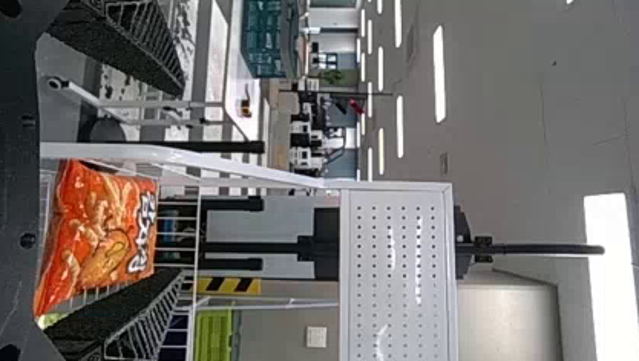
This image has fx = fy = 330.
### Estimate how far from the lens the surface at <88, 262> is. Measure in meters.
about 0.366 meters

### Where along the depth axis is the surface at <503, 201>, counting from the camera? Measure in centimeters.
about 274.9 centimeters

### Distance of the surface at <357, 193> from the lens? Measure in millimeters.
about 571 millimeters

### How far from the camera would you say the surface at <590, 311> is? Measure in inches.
about 72.7 inches

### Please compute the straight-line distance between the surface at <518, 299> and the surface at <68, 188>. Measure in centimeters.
about 246.4 centimeters

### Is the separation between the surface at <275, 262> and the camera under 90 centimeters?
no

